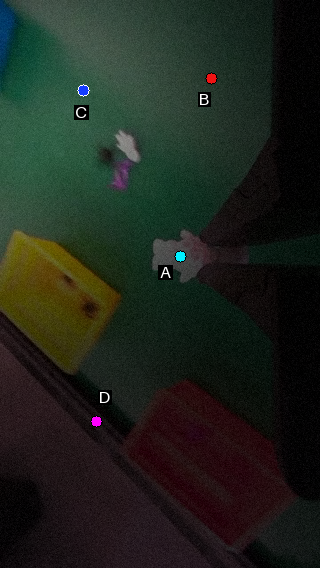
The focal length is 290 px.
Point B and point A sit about 26 centimeters from each other.
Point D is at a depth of 40 centimeters.
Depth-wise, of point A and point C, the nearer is point A.
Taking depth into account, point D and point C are 43 centimeters apart.
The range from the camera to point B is 28 centimeters.
